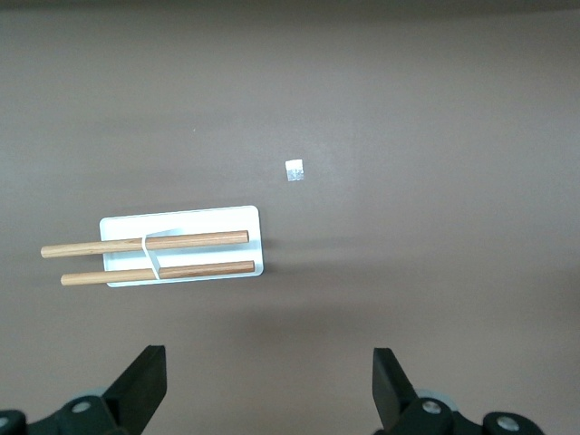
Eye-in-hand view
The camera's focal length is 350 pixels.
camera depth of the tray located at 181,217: 53.1 centimetres
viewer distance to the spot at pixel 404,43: 52.1 centimetres
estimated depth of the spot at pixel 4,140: 53.3 centimetres
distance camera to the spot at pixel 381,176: 52.9 centimetres
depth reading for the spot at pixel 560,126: 52.3 centimetres
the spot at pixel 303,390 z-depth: 54.5 centimetres
